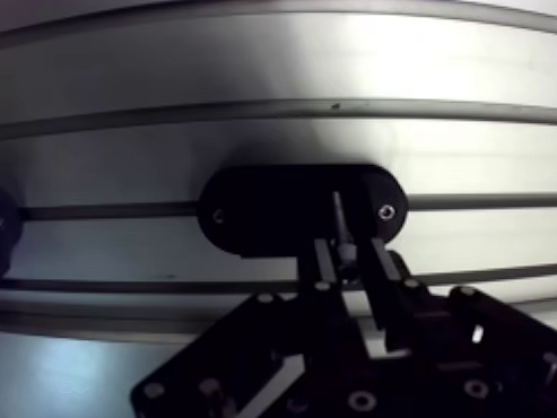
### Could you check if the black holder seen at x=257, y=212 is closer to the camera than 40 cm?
yep

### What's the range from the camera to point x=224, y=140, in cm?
About 20.5 cm from the camera.

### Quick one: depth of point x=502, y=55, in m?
0.185 m.

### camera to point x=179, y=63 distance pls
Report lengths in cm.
18.8 cm, roughly.

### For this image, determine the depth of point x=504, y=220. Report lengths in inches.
Roughly 8.8 in.

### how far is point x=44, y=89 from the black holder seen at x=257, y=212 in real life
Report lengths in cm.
Estimated: 12.6 cm.

